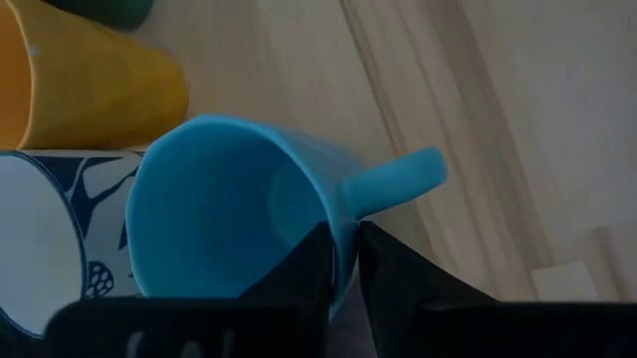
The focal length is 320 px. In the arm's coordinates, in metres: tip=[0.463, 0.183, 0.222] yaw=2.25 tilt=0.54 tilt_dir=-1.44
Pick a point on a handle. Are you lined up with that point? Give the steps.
Handle: pixel (399, 179)
Where the gripper would land: (438, 186)
Gap right in the picture ≈ 0.016 m, ignoring height (the point only appears left of the landing spot because of the viewpoint)
Gap up in the picture ≈ 0.020 m
Picture right, in the arm's axes = (cos(yaw), sin(yaw)) = (cos(2.25), sin(2.25)) = (-0.628, 0.778)
Picture up, in the arm's axes = (-sin(yaw), cos(yaw)) = (-0.778, -0.628)
Move = gap right × picture right + gap up × picture up = 0.016 × (-0.628, 0.778) + 0.020 × (-0.778, -0.628) = (-0.026, 0.000) m
Target = tip + move = (0.463, 0.183) + (-0.026, 0.000) = (0.437, 0.183) m
Distance to move = √((-0.026)² + 0.000²) = 0.026 m
Lined up (within 0.02 m)? 0.026 ≥ 0.02, so no
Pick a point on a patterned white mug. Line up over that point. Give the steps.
Patterned white mug: pixel (45, 244)
Where the gripper would land: (438, 186)
Gap right in the picture ≈ -0.121 m
Gap up in the picture ≈ -0.009 m
Picture right, in the arm's axes = (cos(yaw), sin(yaw)) = (cos(2.25), sin(2.25)) = (-0.628, 0.778)
Picture up, in the arm's axes = (-sin(yaw), cos(yaw)) = (-0.778, -0.628)
Move = gap right × picture right + gap up × picture up = -0.121 × (-0.628, 0.778) + (-0.009) × (-0.778, -0.628) = (0.083, -0.088) m
Target = tip + move = (0.463, 0.183) + (0.083, -0.088) = (0.546, 0.095) m
Distance to move = √(0.083² + (-0.088)²) = 0.121 m
Lined up before moving (within 0.02 m)? 0.121 ≥ 0.02, so no
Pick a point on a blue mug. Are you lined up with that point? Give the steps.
Blue mug: pixel (229, 208)
Where the gripper would land: (438, 186)
Gap right in the picture ≈ -0.078 m
Gap up in the picture ≈ 0.001 m
Picture right, in the arm's axes = (cos(yaw), sin(yaw)) = (cos(2.25), sin(2.25)) = (-0.628, 0.778)
Picture up, in the arm's axes = (-sin(yaw), cos(yaw)) = (-0.778, -0.628)
Move = gap right × picture right + gap up × picture up = -0.078 × (-0.628, 0.778) + 0.001 × (-0.778, -0.628) = (0.048, -0.061) m
Target = tip + move = (0.463, 0.183) + (0.048, -0.061) = (0.511, 0.122) m
Distance to move = √(0.048² + (-0.061)²) = 0.078 m
Lined up (within 0.02 m)? 0.078 ≥ 0.02, so no
